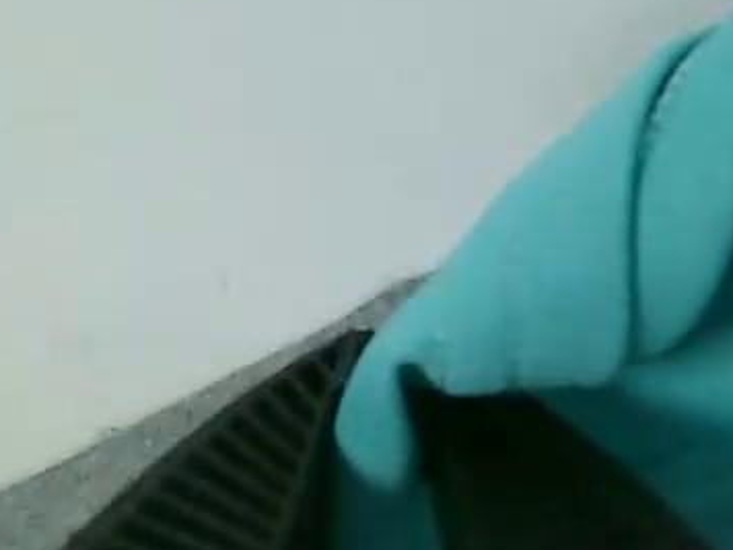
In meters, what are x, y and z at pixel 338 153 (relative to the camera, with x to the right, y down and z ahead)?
(-0.013, -0.056, 0.425)

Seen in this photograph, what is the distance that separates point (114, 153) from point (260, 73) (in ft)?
0.25

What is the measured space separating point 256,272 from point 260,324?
3.5 centimetres

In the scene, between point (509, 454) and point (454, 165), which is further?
point (454, 165)

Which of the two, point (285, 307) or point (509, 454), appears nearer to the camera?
point (509, 454)

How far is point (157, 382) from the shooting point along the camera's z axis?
51.1 cm

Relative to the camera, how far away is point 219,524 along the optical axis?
0.10 meters

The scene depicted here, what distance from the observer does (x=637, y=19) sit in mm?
392

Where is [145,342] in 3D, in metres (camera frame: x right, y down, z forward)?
(-0.113, 0.034, 0.492)

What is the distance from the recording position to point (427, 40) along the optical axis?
1.285ft

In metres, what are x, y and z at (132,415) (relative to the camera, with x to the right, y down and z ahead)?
(-0.126, 0.075, 0.526)

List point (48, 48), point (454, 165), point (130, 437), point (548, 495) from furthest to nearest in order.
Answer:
point (130, 437), point (454, 165), point (48, 48), point (548, 495)

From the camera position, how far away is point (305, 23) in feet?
1.26

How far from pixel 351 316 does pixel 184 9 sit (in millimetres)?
181

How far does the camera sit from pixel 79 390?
511 mm

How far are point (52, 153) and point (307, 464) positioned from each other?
1.131ft

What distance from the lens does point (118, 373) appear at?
50.5 cm

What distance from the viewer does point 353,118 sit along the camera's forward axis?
415mm

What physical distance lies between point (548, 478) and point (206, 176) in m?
0.34

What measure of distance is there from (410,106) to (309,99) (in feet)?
0.15

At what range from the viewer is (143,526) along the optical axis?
9.6 cm

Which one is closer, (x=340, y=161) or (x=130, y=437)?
(x=340, y=161)

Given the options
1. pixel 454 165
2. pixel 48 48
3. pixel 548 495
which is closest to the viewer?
pixel 548 495
